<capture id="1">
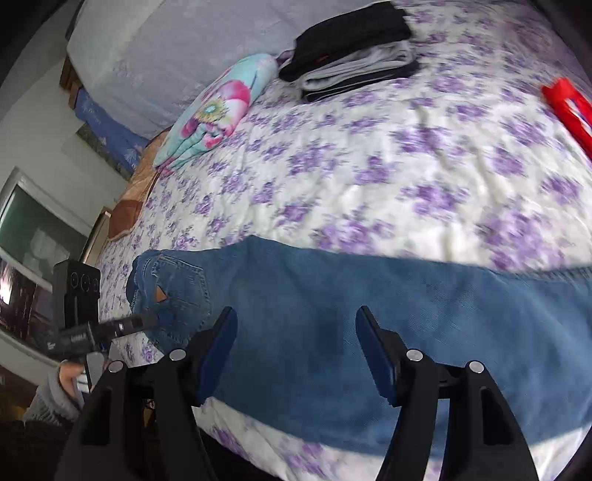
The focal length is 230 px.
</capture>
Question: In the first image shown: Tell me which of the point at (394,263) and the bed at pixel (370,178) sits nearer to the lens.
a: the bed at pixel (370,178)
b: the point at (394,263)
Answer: b

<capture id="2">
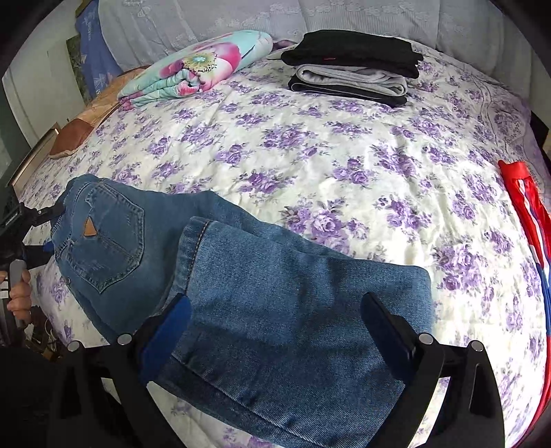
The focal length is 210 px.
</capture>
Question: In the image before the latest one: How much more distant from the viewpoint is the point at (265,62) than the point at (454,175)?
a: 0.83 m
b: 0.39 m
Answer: b

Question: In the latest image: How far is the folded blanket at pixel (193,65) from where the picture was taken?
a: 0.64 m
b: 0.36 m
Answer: b

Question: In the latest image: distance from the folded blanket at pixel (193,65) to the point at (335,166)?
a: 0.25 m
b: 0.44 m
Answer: b

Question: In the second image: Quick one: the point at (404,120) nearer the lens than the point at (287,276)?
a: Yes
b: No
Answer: b

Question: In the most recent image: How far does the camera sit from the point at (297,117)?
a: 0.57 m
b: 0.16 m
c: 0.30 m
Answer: c

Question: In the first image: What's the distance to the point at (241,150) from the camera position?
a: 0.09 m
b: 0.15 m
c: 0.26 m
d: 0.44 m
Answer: d

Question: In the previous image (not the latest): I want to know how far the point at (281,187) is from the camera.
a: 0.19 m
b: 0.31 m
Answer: b

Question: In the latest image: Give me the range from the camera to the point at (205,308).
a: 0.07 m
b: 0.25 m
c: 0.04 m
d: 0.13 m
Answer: d

